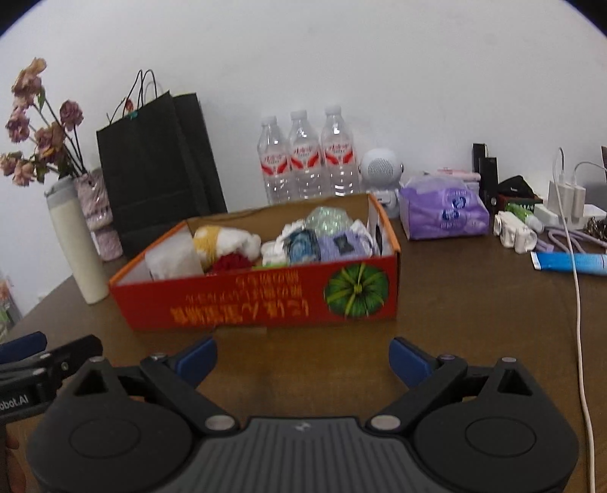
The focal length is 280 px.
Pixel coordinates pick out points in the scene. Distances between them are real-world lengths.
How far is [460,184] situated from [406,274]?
0.662 feet

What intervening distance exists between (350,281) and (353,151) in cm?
34.4

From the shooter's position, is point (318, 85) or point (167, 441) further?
point (318, 85)

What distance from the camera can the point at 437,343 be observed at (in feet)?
0.731

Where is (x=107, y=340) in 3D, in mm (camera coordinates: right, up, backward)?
(-260, -90, -300)

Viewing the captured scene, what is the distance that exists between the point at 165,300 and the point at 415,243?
0.344 meters

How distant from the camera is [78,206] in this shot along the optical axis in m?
0.356

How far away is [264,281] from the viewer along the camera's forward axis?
24.6cm

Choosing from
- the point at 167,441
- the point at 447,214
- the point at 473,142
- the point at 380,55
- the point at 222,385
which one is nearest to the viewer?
the point at 167,441

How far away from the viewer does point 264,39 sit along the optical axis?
427mm

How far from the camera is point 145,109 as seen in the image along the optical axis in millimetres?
426

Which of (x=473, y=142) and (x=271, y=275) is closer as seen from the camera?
(x=271, y=275)

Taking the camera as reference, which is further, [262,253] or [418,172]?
[418,172]

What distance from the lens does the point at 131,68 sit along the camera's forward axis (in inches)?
18.17

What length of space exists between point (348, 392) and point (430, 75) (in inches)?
22.86

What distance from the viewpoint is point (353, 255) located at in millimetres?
295

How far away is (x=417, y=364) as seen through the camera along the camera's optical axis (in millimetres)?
101

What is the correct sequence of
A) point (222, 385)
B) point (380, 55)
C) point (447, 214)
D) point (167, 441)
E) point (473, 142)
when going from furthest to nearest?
point (473, 142) → point (380, 55) → point (447, 214) → point (222, 385) → point (167, 441)

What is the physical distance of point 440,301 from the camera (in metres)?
0.271

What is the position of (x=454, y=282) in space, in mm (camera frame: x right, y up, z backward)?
(173, -11, -294)

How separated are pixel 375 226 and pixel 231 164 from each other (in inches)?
14.64

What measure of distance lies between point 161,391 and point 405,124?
589mm

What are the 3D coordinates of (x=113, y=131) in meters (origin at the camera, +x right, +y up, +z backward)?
(-0.419, 0.310, -0.456)
